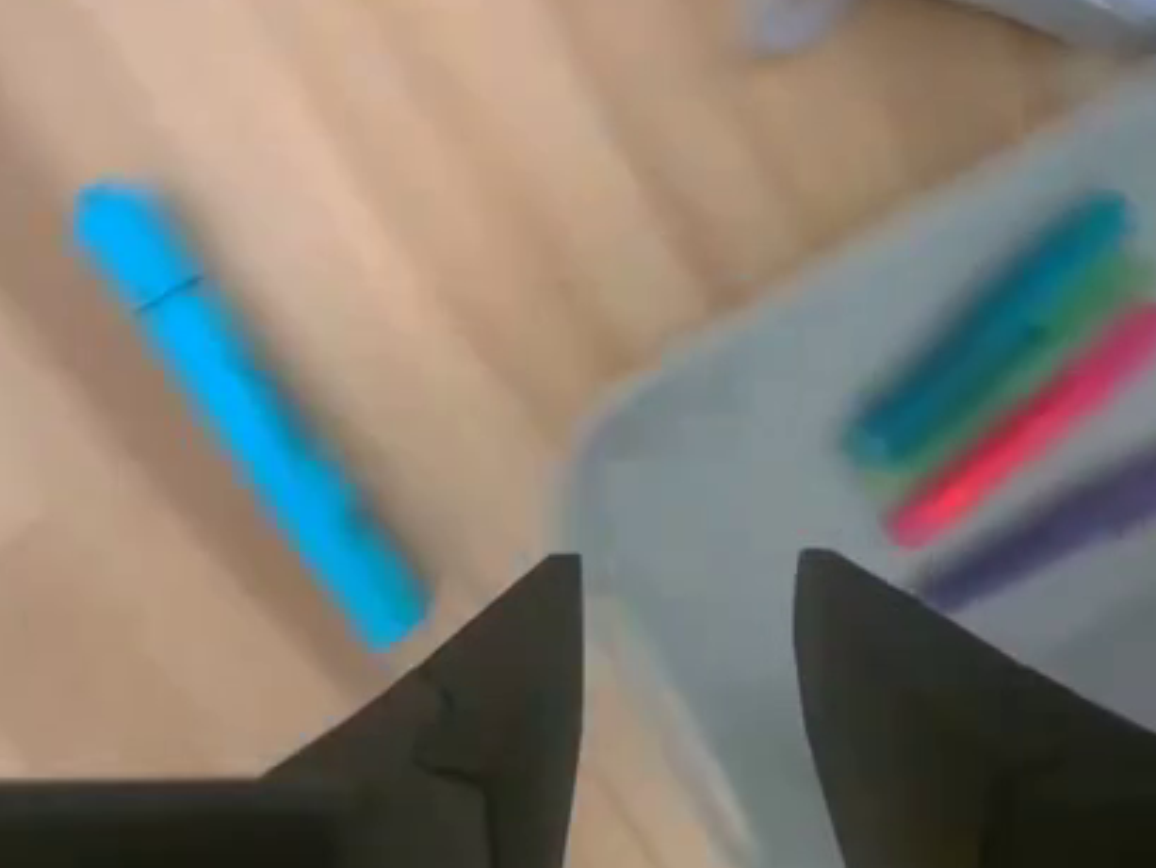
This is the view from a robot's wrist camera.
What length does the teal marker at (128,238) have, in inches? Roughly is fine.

Maybe 5 inches.

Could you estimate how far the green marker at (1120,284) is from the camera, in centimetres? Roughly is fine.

It's roughly 23 centimetres from the lens.

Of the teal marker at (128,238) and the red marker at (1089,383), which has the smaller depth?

The teal marker, it seems.

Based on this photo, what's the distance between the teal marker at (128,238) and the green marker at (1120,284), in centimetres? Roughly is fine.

~24 centimetres

